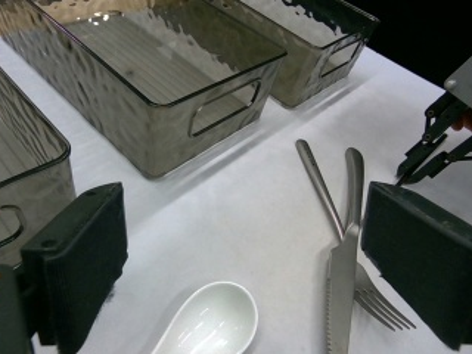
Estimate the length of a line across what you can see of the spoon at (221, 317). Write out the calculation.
Real span ≈ 5.0 cm
Edges: (174, 317), (257, 317)
Span in pixels = 257 - 174 = 83 px
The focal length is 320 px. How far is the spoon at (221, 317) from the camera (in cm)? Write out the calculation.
Depth = focal length × real span / span in pixels = 320 × 5.0 / 83 = 19.3 cm
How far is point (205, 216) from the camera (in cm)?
24.8
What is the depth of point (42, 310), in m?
0.065
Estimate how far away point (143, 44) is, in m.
0.382
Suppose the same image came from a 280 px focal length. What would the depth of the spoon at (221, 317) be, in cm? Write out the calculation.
Depth = focal length × real span / span in pixels = 280 × 5.0 / 83 = 16.9 cm
